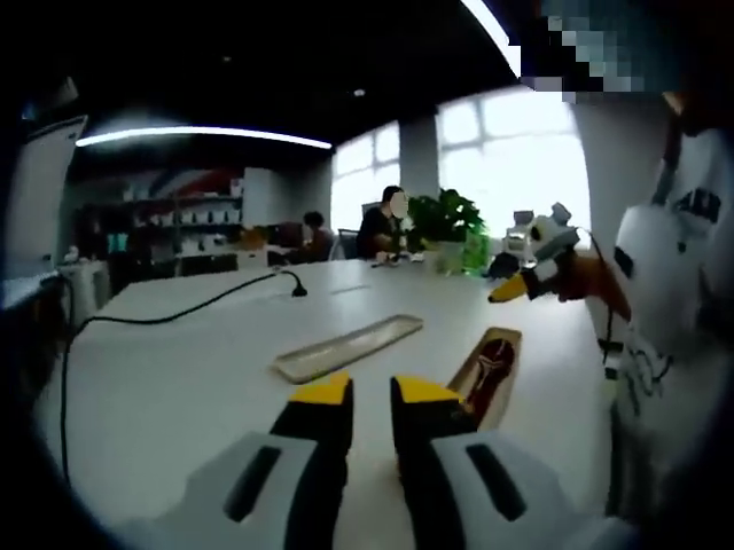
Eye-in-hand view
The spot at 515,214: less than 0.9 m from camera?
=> No
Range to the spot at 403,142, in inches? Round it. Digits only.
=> 121
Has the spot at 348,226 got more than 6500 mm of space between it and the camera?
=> No
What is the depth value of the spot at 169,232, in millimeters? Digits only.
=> 3258
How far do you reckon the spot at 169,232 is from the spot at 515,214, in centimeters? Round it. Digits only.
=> 520
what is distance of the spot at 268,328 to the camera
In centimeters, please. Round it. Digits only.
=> 35
